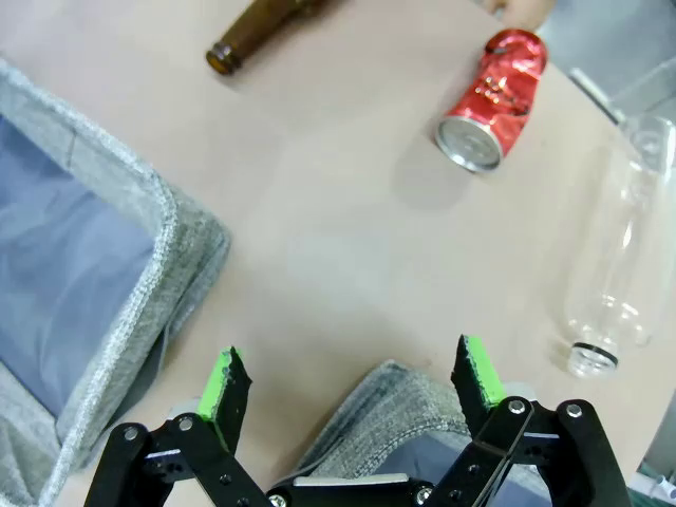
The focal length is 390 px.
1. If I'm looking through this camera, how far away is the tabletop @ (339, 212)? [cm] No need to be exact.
19
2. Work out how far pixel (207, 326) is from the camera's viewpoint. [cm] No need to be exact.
19
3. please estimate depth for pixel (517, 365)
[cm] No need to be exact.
18
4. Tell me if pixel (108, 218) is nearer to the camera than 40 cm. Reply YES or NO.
YES
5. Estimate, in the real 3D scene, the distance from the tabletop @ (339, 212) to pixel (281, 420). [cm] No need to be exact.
11
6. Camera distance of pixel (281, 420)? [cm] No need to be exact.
18
